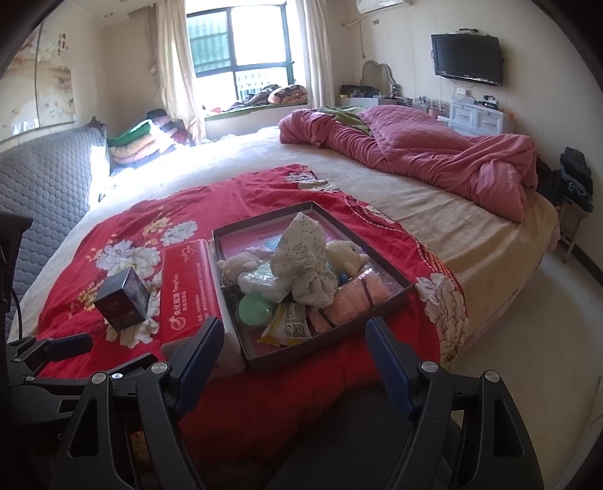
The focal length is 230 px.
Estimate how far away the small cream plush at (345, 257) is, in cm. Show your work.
True span ≈ 5.3 cm
Edge pixels: (329, 241), (358, 270)
Apparent span = sqrt((358 - 329)^2 + (270 - 241)^2) = 41 px
Depth = focal length * true span / apparent span = 230 * 5.3 / 41 = 29.7 cm
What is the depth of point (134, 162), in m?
1.484
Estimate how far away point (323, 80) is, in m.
2.400
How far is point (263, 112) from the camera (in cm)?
261.8
